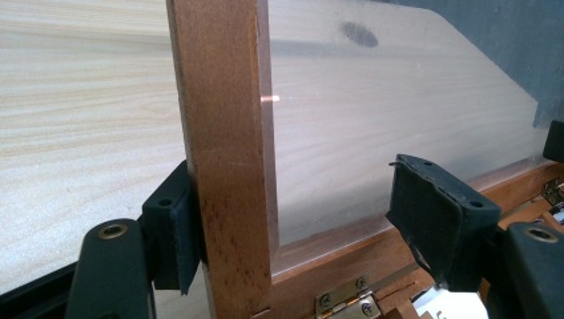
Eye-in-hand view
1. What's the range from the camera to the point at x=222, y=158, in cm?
The point at x=222, y=158 sits about 7 cm away.
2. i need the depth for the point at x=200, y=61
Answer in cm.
That's 6 cm.
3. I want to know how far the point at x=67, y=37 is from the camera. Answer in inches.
Looks like 7 in.
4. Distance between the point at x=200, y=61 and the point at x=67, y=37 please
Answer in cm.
My estimate is 19 cm.
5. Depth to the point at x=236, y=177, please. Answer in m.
That's 0.07 m.
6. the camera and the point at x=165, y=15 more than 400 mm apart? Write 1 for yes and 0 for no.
0
